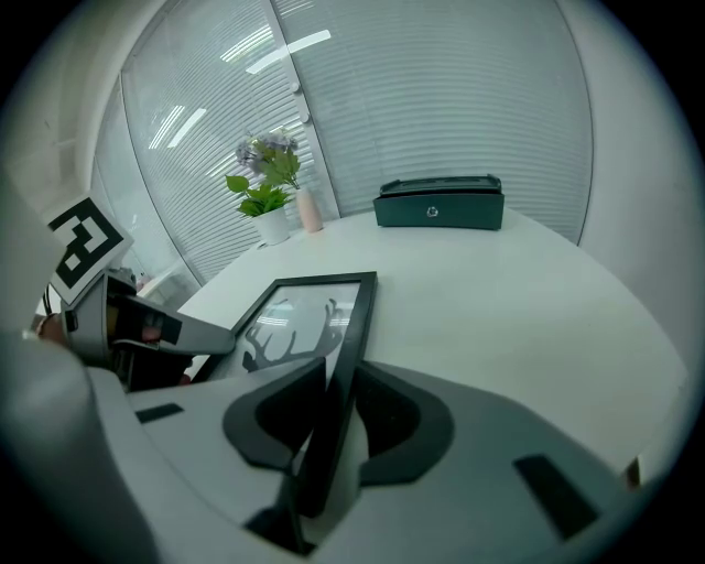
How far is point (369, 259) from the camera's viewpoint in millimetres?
247

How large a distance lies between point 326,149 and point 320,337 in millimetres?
531

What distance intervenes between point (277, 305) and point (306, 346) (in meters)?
0.072

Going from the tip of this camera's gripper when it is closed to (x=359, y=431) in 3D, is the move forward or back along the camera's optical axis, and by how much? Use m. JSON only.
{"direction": "back", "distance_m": 0.018}

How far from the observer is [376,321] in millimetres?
148

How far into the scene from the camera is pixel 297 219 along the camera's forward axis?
0.550 m

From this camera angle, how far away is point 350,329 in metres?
0.136

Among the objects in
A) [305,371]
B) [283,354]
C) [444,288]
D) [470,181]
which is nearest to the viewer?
[305,371]

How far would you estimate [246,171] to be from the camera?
19.07 inches

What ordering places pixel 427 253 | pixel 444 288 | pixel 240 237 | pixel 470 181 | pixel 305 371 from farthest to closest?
pixel 240 237 → pixel 470 181 → pixel 427 253 → pixel 444 288 → pixel 305 371

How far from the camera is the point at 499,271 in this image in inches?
5.96

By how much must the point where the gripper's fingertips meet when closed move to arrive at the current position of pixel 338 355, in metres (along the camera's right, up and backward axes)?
(-0.002, -0.006, -0.017)

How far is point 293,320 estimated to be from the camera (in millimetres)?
156

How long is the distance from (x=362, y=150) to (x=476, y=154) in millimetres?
342

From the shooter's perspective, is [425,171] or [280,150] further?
[425,171]

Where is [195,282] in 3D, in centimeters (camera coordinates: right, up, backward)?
(-104.9, -1.4, -88.6)

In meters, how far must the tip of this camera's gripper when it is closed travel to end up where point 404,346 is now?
0.051

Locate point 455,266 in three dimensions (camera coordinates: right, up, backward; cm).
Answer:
(12.7, 1.7, -18.1)

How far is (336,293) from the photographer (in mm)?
176

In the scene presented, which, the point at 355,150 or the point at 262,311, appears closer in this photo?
the point at 262,311

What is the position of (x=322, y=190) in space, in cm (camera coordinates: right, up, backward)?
(-9.0, 28.8, -48.8)

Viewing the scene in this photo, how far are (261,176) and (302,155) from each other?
160mm

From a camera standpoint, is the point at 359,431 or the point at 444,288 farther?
the point at 444,288

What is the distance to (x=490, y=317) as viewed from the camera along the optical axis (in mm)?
115

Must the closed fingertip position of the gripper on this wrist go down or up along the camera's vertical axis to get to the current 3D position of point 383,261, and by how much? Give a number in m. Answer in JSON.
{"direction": "up", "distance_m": 0.080}

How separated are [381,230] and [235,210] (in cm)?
62.9

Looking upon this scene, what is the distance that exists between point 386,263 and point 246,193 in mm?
423
